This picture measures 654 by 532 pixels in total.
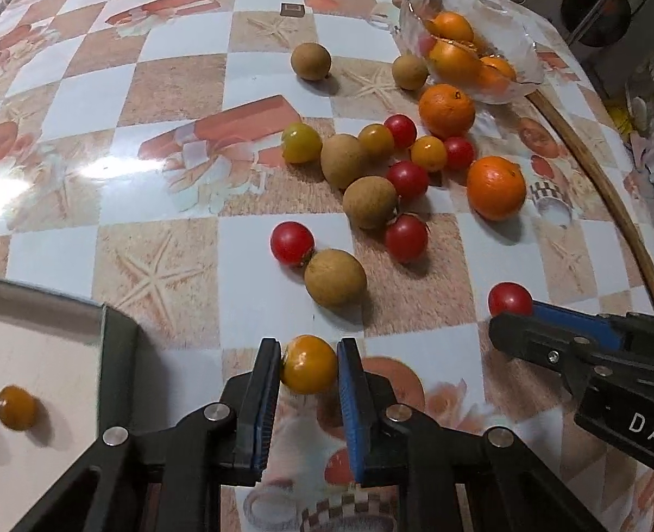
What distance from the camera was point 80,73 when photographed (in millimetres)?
166

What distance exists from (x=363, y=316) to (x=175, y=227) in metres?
0.101

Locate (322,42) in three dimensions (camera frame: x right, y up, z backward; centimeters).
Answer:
(-0.1, 16.6, -21.0)

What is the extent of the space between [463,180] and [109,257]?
0.206 meters

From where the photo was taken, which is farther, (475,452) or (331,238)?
(331,238)

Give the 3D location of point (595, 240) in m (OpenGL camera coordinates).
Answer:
(0.224, 0.020, -0.212)

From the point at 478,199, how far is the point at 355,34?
0.541 feet

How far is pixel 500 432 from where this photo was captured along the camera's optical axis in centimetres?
6.8

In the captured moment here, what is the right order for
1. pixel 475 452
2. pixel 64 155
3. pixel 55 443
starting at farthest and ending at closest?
1. pixel 64 155
2. pixel 55 443
3. pixel 475 452

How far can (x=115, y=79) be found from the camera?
169mm

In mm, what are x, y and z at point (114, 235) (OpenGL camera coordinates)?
(-107, 15, -144)

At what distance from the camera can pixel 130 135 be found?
0.524ft

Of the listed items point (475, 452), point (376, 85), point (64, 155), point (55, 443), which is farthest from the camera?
point (376, 85)

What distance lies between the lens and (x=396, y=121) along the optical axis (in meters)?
0.176

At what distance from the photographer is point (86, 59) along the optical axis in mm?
170

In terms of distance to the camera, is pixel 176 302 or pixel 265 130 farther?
pixel 265 130

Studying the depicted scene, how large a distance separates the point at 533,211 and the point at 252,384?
21.2cm

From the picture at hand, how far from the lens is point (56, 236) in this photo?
0.136 metres

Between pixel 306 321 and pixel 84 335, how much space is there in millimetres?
108

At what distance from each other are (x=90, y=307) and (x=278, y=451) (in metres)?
0.100

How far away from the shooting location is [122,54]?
0.176 meters

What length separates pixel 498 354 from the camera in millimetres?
166

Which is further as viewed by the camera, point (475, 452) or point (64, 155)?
point (64, 155)
